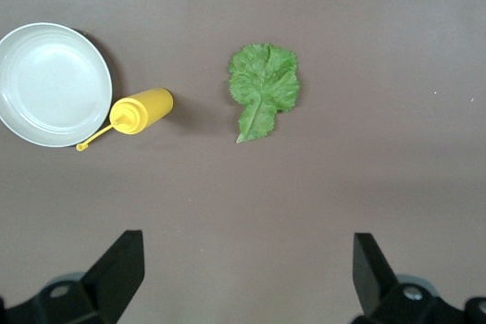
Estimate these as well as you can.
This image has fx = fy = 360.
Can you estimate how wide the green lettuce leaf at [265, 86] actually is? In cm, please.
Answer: Approximately 11.0 centimeters
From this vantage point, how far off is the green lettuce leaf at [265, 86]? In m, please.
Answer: Approximately 0.569 meters
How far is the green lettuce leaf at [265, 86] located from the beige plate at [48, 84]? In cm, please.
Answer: Approximately 35.6 centimeters
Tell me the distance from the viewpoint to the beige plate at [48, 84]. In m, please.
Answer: Approximately 0.583 meters
